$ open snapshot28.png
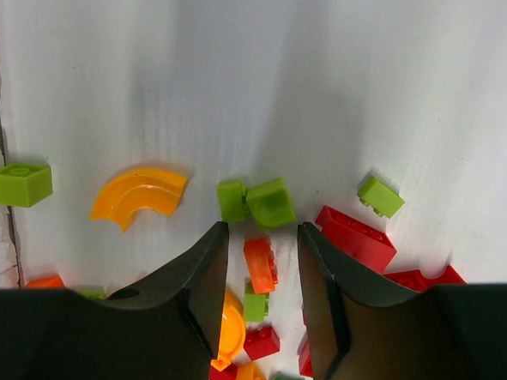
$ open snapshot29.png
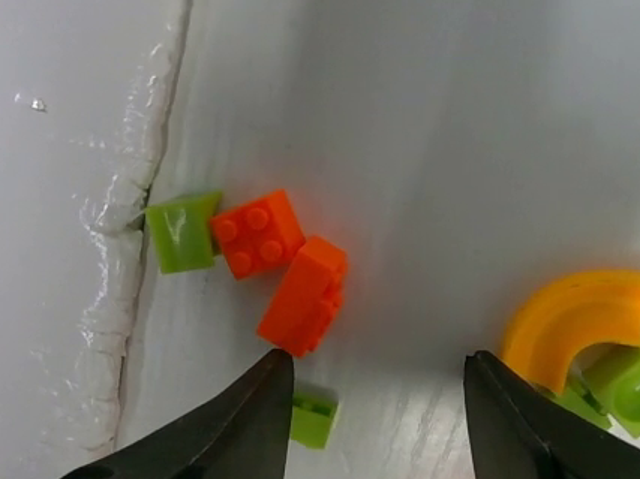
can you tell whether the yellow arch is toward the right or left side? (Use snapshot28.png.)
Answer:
left
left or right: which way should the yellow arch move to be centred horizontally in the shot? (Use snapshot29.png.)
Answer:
left
